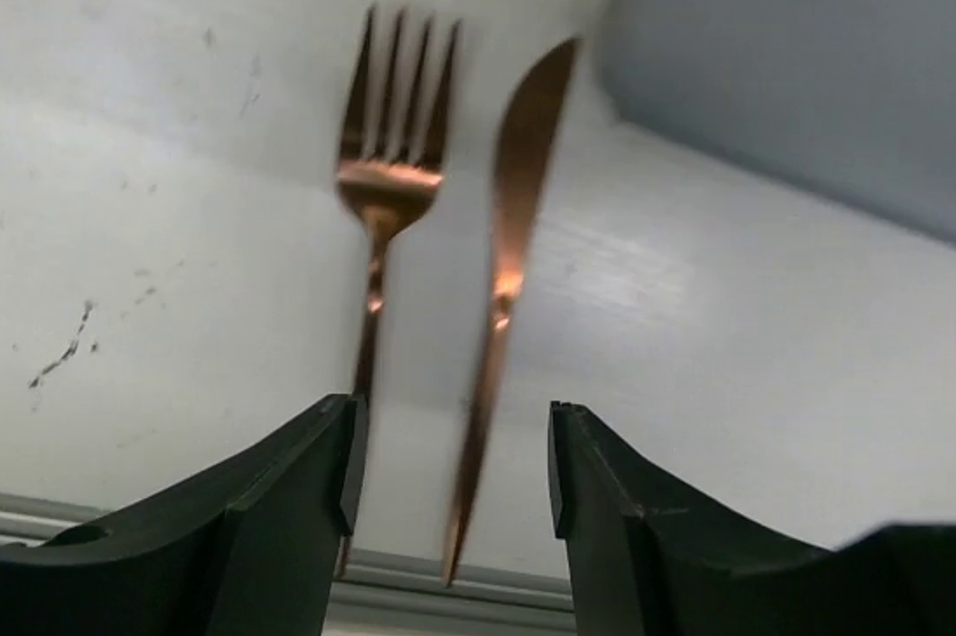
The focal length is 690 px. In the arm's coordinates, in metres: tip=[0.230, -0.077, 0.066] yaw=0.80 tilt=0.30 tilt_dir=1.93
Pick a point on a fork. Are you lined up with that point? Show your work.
Fork: at (388, 169)
Where the gripper would land: (432, 276)
Error right in the image: about -0.010 m
Error up in the image: about 0.033 m
Image right, in the arm's axes = (cos(yaw), sin(yaw)) = (cos(0.80), sin(0.80)) = (0.697, 0.717)
Image up, in the arm's axes = (-sin(yaw), cos(yaw)) = (-0.717, 0.697)
Move = error right * image right + error up * image up = -0.010 * (0.697, 0.717) + 0.033 * (-0.717, 0.697) = (-0.031, 0.016) m
Goal = tip + move = (0.230, -0.077) + (-0.031, 0.016) = (0.199, -0.061) m
Length of the move = sqrt((-0.031)^2 + 0.016^2) = 0.035 m
Lined up (within 0.02 m)? 0.035 >= 0.02, so no
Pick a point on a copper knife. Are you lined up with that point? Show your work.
Copper knife: at (532, 117)
Where the gripper would land: (432, 276)
Error right in the image: about 0.027 m
Error up in the image: about 0.046 m
Image right, in the arm's axes = (cos(yaw), sin(yaw)) = (cos(0.80), sin(0.80)) = (0.697, 0.717)
Image up, in the arm's axes = (-sin(yaw), cos(yaw)) = (-0.717, 0.697)
Move = error right * image right + error up * image up = 0.027 * (0.697, 0.717) + 0.046 * (-0.717, 0.697) = (-0.014, 0.051) m
Goal = tip + move = (0.230, -0.077) + (-0.014, 0.051) = (0.216, -0.026) m
Length of the move = sqrt((-0.014)^2 + 0.051^2) = 0.053 m
Lined up (within 0.02 m)? 0.053 >= 0.02, so no
